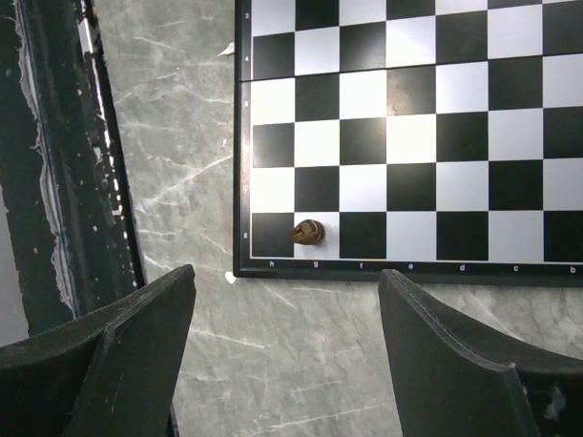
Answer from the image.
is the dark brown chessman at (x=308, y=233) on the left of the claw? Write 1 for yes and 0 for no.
0
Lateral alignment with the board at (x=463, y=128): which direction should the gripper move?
Right.
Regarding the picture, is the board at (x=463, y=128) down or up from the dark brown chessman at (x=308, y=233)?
Up.
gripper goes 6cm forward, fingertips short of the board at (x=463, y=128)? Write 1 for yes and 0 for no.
1
